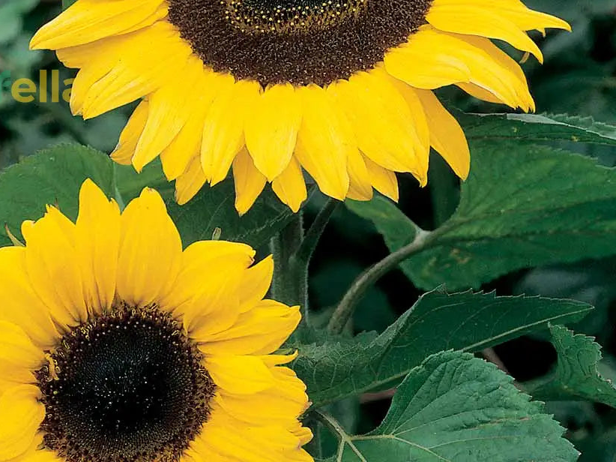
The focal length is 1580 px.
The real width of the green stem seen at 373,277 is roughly 0.7 cm.
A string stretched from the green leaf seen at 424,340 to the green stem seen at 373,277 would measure 5.3 cm.
